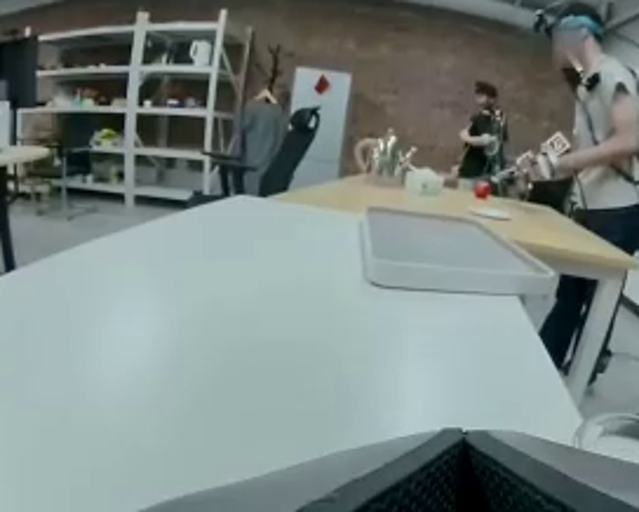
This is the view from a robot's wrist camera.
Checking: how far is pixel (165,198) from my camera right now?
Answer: 429.0 centimetres
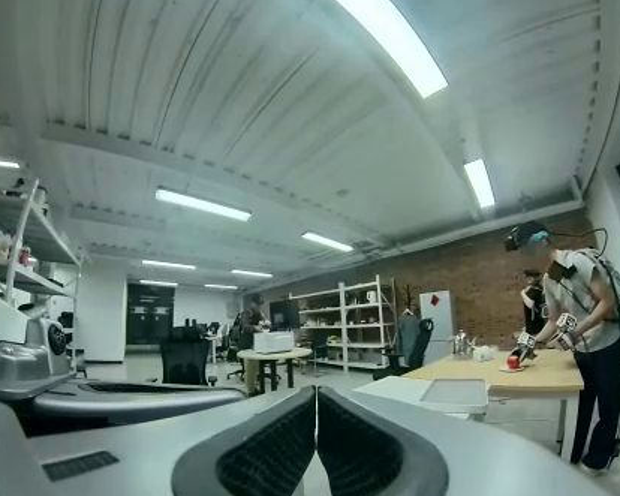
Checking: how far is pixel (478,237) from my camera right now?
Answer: 355.3 centimetres
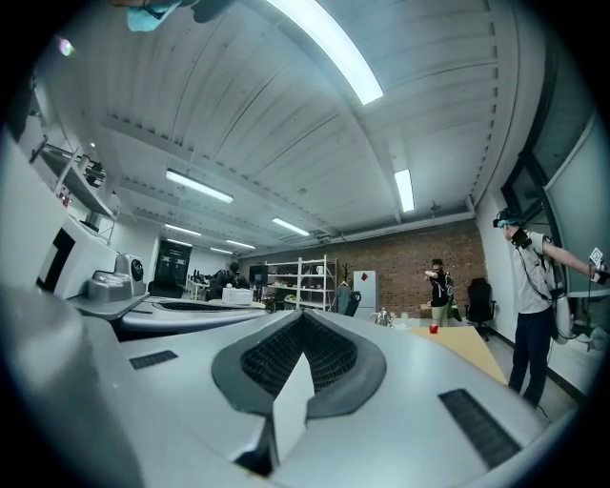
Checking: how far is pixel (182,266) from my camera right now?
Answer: 512.1 centimetres
